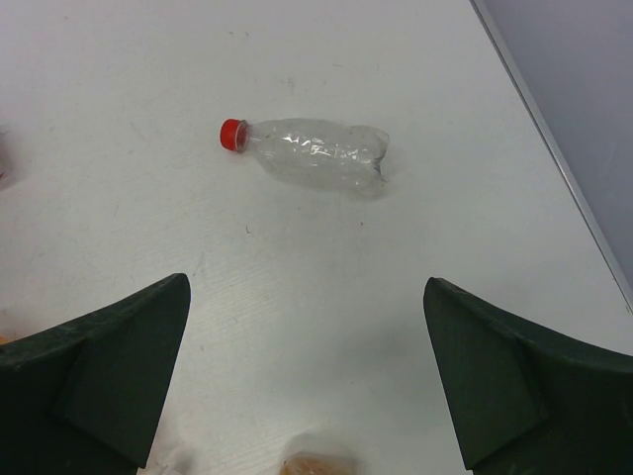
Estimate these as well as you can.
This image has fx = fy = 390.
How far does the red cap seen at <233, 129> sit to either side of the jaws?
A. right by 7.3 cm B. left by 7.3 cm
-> B
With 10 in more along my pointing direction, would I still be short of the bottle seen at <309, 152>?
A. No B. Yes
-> A
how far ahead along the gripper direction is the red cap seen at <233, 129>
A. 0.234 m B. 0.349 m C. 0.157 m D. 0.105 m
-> A
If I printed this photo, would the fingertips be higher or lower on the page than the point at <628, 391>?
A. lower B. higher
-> B
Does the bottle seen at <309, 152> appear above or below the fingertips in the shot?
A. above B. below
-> A
